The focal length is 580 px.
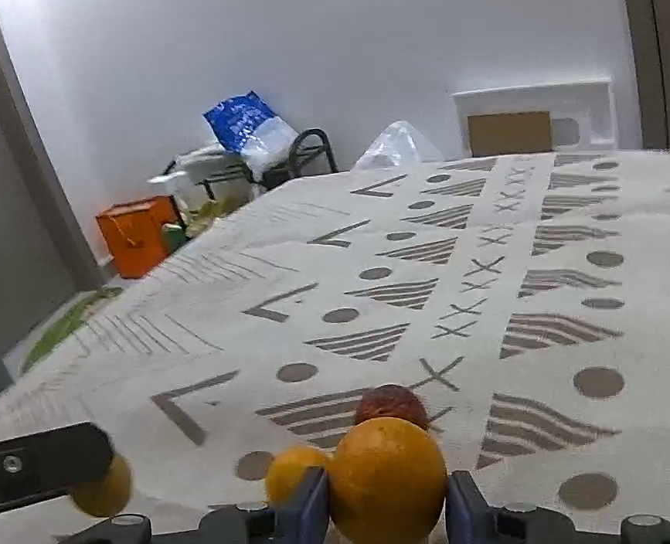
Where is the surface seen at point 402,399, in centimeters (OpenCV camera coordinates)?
(2.3, 4.4, 19.6)

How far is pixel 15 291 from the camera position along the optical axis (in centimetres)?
244.5

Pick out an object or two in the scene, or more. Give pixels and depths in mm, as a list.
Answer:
- tablecloth (646, 265): 247 mm

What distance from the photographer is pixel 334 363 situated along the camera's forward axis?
0.248 meters

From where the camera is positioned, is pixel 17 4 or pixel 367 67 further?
pixel 17 4

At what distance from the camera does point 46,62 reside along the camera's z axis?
237.6 centimetres

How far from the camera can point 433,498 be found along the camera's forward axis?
122 millimetres

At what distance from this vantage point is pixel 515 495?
6.43 inches

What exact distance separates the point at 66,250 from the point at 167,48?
1.163 metres

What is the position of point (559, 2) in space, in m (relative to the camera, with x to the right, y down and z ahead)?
(0.577, -0.745, 1.353)

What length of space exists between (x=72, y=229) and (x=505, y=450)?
2.773 metres

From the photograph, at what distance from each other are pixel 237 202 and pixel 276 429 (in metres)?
1.892

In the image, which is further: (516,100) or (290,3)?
(290,3)

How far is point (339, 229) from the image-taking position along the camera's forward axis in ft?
1.312

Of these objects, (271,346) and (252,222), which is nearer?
(271,346)

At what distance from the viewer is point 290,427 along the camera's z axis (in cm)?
22.2

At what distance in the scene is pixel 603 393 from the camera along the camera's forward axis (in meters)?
0.186

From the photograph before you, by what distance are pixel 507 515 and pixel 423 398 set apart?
12.0 centimetres
